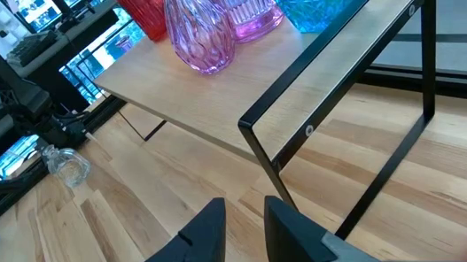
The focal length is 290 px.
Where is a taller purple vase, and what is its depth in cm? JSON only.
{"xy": [198, 23], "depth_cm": 24.5}
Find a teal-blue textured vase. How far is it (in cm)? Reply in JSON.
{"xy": [311, 14], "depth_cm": 22.8}
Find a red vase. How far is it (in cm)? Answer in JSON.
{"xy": [145, 17], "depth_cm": 42.8}
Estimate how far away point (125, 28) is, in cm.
108.5
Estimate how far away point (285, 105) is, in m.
0.200
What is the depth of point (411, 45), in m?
0.370
